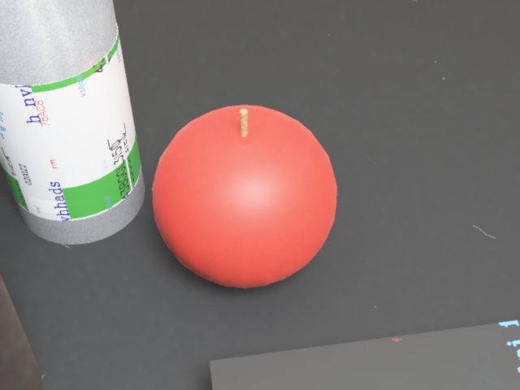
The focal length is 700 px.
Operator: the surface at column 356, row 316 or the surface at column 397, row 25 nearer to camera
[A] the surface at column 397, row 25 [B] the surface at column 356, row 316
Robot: B
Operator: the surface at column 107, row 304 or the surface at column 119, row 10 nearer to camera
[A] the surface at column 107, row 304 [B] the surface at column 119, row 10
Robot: A
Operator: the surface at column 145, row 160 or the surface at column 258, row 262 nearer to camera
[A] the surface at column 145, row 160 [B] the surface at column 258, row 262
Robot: B
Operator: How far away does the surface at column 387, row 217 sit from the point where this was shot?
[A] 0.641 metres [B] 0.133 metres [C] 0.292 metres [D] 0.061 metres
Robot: C
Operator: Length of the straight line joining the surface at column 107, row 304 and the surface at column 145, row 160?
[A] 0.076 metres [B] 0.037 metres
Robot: A
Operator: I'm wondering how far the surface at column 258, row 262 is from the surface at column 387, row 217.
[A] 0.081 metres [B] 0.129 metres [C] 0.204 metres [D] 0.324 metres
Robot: A
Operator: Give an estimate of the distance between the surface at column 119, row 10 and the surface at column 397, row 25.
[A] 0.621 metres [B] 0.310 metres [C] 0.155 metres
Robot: C
